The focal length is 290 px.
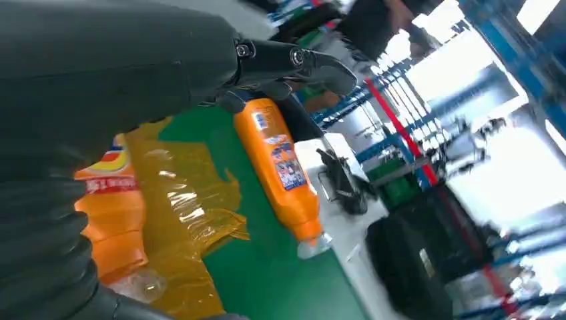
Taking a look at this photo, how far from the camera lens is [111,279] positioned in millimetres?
204

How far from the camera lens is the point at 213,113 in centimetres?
50.4

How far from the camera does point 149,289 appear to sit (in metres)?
0.215
